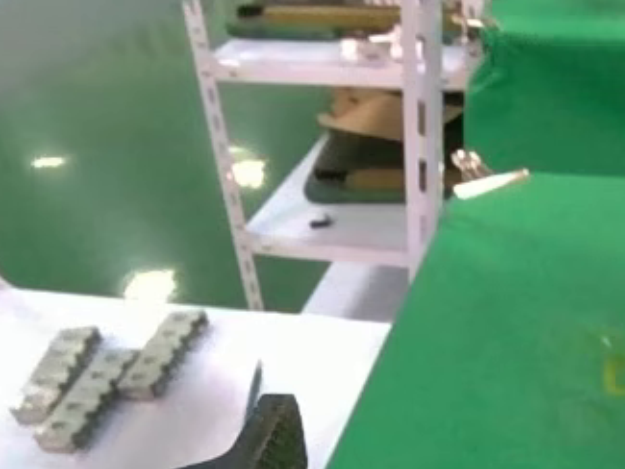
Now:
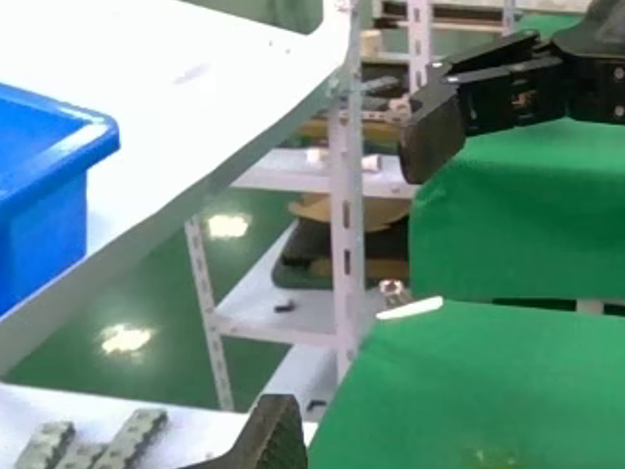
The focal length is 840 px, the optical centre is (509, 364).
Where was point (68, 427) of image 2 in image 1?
[92, 333]
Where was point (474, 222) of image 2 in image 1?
[537, 108]
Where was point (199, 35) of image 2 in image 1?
out of view
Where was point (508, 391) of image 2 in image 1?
out of view
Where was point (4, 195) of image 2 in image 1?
out of view
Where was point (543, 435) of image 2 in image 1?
out of view
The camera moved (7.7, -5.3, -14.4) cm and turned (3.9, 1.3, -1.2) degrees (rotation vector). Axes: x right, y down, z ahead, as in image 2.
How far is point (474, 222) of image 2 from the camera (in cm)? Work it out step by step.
Match in image 1: (537, 108)
Lens distortion: small
Corrected for the turn = (537, 108) rotated by (-3.9, -1.3, 1.2) degrees = (522, 170)
Shift in y = 170 - 222 = -52 px
Pixels from centre = 170 - 364 = -194 px
Depth = (focal length * move down - pixels from centre * move ahead) / shift = (840 * (-5.3) - (-194) * (-14.4)) / (-52) = (-4452 - 2793.6) / (-52) = -7245.6 / (-52) = 139.3 cm
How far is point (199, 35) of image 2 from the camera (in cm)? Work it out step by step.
Match in image 1: out of view, so can't triangulate
Estimated depth: about 70.0 cm
